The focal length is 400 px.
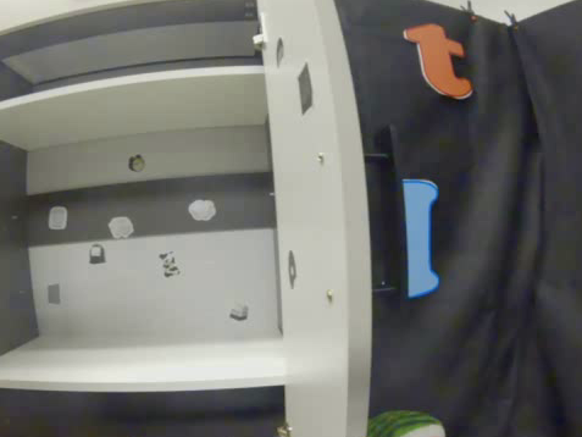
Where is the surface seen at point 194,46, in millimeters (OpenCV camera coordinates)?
(-172, -389, 684)

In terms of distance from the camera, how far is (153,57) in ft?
2.305

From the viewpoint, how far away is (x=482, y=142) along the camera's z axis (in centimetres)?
95.9

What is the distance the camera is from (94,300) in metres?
0.668

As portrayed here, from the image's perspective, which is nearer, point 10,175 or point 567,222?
point 10,175

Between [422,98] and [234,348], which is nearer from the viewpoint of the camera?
[234,348]

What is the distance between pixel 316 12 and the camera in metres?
0.233

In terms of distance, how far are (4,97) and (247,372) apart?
27.61 inches

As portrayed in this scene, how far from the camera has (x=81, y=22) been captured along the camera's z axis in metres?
0.492

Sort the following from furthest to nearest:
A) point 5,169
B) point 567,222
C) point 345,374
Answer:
1. point 567,222
2. point 5,169
3. point 345,374

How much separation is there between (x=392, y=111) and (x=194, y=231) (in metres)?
0.570

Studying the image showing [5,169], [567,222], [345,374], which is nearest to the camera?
[345,374]

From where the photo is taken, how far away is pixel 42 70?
2.027 ft

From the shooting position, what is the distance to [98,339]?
635 mm

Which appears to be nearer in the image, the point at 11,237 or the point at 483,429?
the point at 11,237

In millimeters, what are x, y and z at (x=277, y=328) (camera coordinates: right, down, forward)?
(-24, 242, 728)

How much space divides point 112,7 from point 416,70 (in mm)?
745

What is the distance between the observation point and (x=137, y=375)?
1.588ft

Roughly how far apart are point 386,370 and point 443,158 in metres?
0.615

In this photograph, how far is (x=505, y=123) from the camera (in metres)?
0.963

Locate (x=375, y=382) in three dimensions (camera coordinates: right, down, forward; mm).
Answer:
(221, 451, 876)

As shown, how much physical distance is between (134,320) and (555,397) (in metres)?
1.097

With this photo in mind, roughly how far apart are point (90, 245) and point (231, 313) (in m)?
0.311
